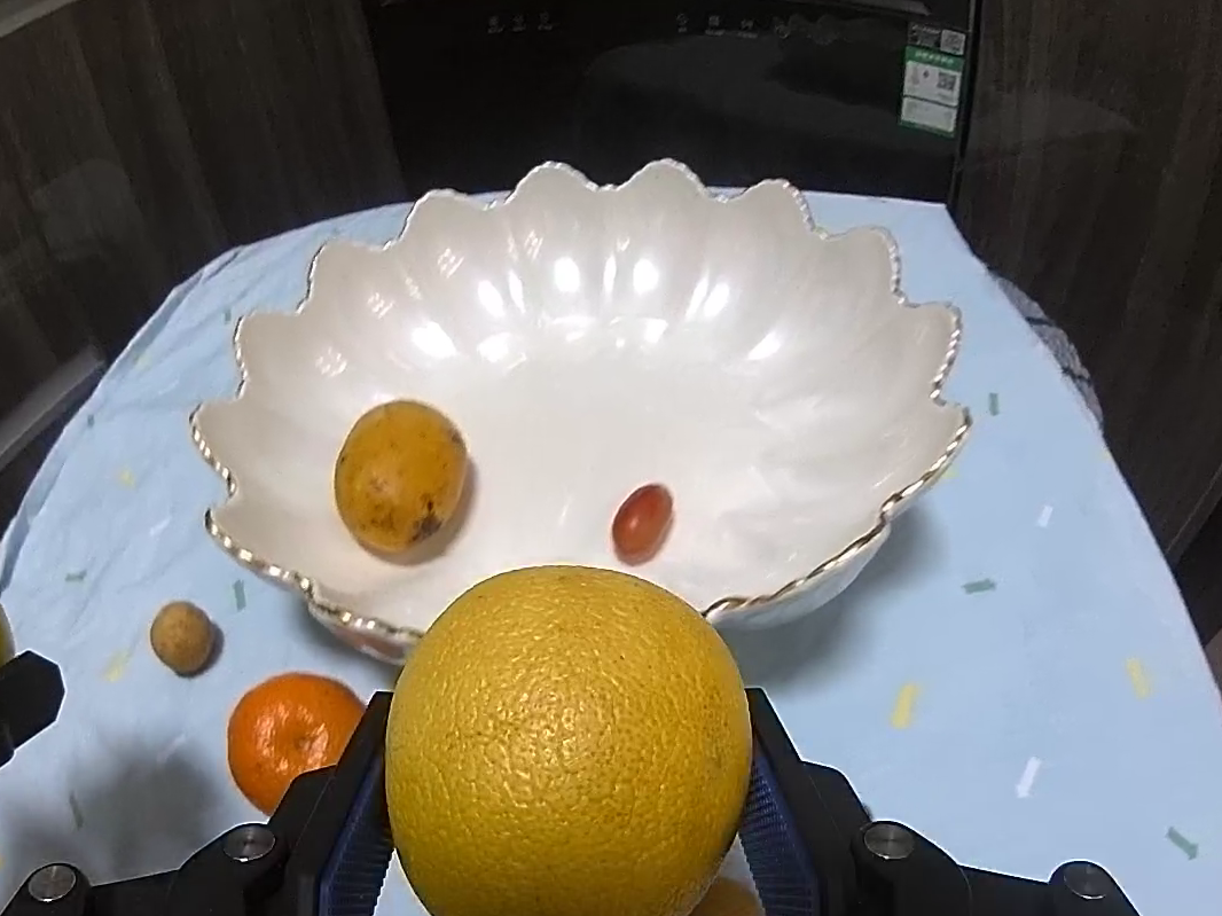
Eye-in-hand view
Can you tell me which is farther away, the bowl at (615, 304) or the small tan fruit at (185, 636)?
Options: the small tan fruit | the bowl
the bowl
Camera distance of the red grape tomato at (643, 522)?
Options: 11.9 centimetres | 24.0 centimetres
24.0 centimetres
How wide does the hand have to open to take the brown-yellow fruit at (402, 476)?
Options: 10.6 centimetres | 22.4 centimetres | 2.4 centimetres | 5.0 centimetres
5.0 centimetres
Looking at this photo, what's the depth of the oven at (672, 63)?
Options: 49.2 centimetres | 71.1 centimetres
49.2 centimetres
What is the distance between the bowl at (615, 304) and the brown-yellow fruit at (402, 476), measured point to point?
Options: 25.9 centimetres | 15.8 centimetres
15.8 centimetres
